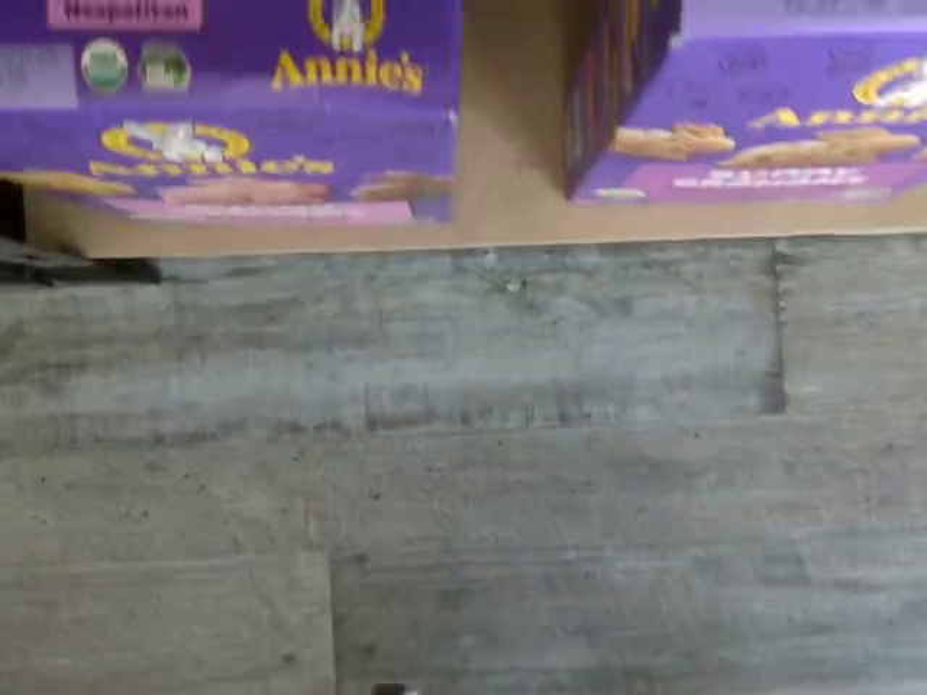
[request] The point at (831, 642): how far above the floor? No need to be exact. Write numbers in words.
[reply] zero inches
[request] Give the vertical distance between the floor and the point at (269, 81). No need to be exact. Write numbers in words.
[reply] eleven inches
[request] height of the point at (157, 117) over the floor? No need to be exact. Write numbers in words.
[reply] ten inches
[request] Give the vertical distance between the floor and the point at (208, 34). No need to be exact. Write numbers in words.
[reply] eleven inches
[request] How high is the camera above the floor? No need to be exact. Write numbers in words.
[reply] eighteen inches
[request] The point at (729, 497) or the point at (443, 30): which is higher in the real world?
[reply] the point at (443, 30)
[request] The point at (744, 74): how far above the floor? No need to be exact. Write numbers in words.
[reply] ten inches
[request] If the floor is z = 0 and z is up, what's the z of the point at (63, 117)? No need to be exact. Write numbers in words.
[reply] ten inches
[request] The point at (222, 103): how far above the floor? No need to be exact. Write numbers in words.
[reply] eleven inches
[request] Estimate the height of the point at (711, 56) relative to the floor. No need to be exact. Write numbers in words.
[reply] ten inches
